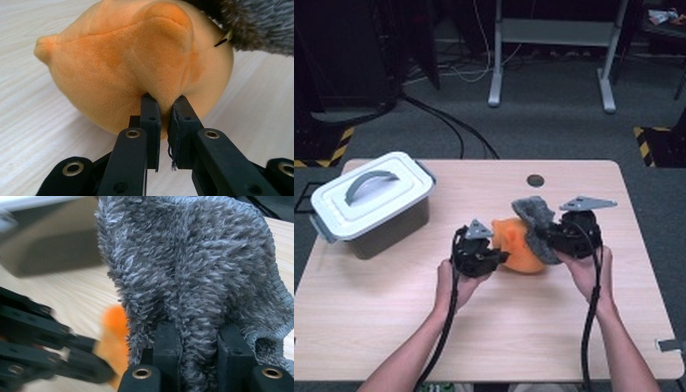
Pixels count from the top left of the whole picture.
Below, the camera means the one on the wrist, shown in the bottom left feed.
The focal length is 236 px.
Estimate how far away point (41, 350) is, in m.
0.16
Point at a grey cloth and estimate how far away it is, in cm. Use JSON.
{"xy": [187, 260], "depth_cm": 9.0}
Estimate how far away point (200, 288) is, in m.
0.09
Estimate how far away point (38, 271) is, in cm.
40.3
